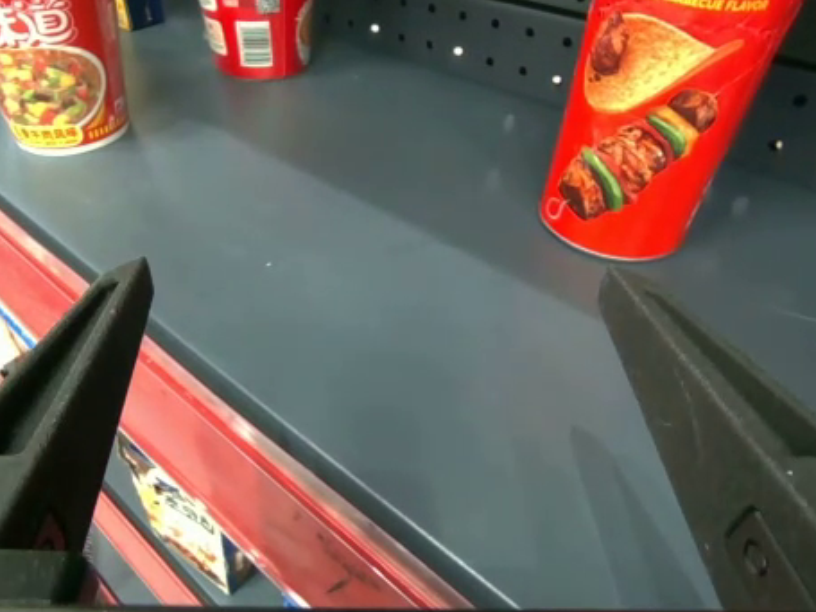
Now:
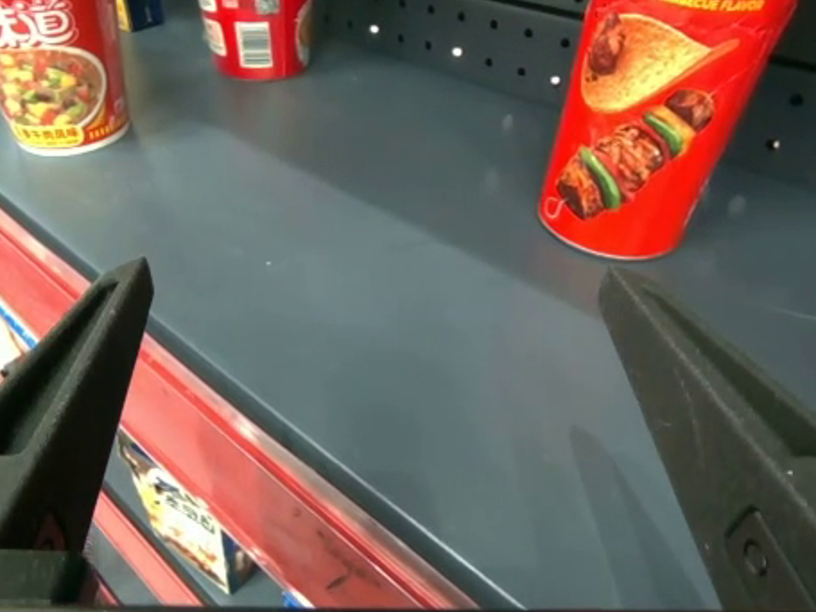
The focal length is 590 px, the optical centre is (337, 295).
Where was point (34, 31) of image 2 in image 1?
[33, 30]
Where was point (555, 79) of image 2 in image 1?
[556, 79]
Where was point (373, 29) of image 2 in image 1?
[374, 28]
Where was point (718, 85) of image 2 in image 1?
[722, 85]
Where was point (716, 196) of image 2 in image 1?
[719, 197]
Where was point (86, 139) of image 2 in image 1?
[86, 138]
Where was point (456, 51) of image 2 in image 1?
[457, 50]
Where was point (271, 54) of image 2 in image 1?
[272, 53]
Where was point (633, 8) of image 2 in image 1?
[637, 7]
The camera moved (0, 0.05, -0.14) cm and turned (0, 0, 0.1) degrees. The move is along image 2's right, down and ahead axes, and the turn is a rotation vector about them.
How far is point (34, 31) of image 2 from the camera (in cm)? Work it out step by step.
Match in image 1: (33, 30)
Lens distortion: small
With the camera's turn undone = (33, 30) rotated by (0, 0, -0.1) degrees = (33, 31)
Disparity in x = 33 − 34 = -1 px, too small to triangulate
Estimated depth ≈ 26.5 cm
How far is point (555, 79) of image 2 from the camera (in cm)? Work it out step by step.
Match in image 1: (556, 79)
Lens distortion: small
With the camera's turn undone = (556, 79) rotated by (0, 0, -0.1) degrees = (556, 79)
Disparity in x = 556 − 555 = 1 px, too small to triangulate
Estimated depth ≈ 35.6 cm
